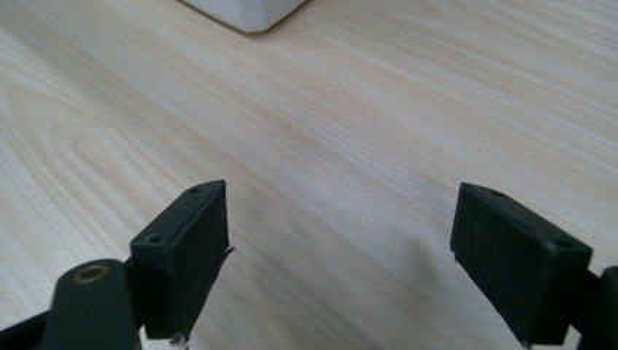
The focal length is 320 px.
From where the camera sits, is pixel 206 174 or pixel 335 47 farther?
pixel 335 47

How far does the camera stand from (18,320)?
10.9 cm

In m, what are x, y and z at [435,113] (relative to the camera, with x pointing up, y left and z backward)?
(0.029, -0.059, -0.148)

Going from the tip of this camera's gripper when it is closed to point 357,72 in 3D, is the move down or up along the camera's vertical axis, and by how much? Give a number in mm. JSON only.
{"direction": "up", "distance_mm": 58}

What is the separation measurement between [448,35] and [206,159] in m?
0.142

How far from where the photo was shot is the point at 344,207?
12.7cm

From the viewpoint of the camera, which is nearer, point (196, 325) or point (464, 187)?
point (464, 187)

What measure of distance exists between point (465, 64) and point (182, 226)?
0.157m

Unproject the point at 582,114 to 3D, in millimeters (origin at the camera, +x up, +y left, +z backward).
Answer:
(28, -128, -147)

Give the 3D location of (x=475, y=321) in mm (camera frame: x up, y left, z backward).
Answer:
(-51, -58, -109)

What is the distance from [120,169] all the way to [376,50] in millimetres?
136

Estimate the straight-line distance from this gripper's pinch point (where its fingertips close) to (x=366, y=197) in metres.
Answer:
0.023

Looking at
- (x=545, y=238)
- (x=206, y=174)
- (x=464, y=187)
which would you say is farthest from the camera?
(x=206, y=174)

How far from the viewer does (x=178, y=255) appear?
0.211 ft

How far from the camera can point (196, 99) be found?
151 millimetres

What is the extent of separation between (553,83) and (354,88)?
9.8 cm

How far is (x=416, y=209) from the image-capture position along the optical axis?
12.7 centimetres

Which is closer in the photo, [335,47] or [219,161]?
[219,161]

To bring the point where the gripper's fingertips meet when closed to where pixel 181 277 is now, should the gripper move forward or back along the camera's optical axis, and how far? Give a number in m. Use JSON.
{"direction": "back", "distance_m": 0.046}

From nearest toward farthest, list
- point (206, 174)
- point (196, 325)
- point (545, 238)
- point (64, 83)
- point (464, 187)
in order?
point (545, 238) → point (464, 187) → point (196, 325) → point (206, 174) → point (64, 83)

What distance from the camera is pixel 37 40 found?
0.557 ft

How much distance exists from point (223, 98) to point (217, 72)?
0.017m

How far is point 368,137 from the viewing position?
0.142 meters

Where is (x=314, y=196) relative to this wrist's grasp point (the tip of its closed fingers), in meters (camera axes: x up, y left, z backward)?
(-0.002, 0.007, -0.017)

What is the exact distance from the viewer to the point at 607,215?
0.410ft

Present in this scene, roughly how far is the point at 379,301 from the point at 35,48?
0.210m

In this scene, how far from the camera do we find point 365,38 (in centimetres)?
17.0
